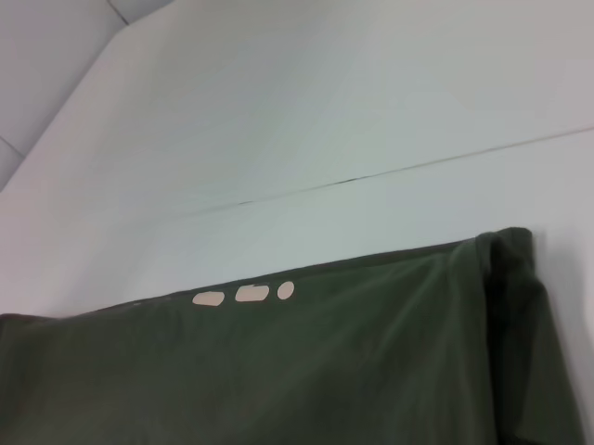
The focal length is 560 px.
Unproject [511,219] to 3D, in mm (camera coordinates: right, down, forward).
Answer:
(126, -3, 340)

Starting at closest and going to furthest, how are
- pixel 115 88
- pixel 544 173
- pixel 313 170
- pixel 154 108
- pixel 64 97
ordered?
1. pixel 544 173
2. pixel 313 170
3. pixel 154 108
4. pixel 115 88
5. pixel 64 97

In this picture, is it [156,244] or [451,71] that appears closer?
[451,71]

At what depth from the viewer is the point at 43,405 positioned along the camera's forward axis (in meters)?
0.429

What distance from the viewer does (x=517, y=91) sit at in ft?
1.348

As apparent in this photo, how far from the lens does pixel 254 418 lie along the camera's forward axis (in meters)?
0.310

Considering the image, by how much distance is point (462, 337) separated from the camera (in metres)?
0.264

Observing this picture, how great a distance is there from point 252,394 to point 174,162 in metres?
0.385

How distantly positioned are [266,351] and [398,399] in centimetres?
9.6

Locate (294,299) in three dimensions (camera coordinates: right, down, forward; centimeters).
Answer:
(-0.5, 4.8, 36.0)

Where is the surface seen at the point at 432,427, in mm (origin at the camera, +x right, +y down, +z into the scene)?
(59, 91, 254)

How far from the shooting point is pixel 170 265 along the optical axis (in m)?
0.514

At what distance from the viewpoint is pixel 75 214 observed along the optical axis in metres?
0.709

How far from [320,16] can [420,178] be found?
1.179 feet

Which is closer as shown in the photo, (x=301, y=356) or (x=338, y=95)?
(x=301, y=356)

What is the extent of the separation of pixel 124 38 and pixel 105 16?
0.083m

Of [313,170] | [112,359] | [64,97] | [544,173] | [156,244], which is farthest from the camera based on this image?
[64,97]

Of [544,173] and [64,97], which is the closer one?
[544,173]

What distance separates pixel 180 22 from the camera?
0.986 meters

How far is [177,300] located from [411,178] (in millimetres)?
197

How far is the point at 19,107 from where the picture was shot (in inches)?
39.52

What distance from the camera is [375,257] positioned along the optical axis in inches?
14.52

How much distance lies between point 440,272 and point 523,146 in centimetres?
13.3
